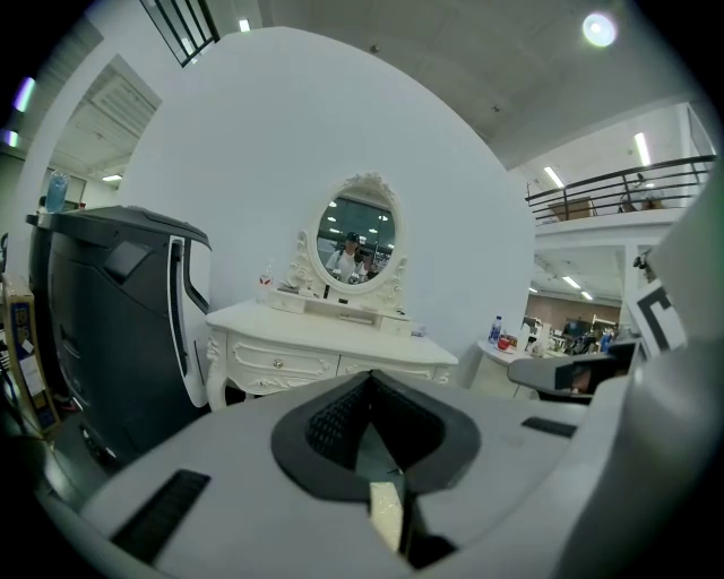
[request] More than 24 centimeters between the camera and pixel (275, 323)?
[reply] yes
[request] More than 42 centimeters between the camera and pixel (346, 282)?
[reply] yes
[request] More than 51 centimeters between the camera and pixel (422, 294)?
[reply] yes
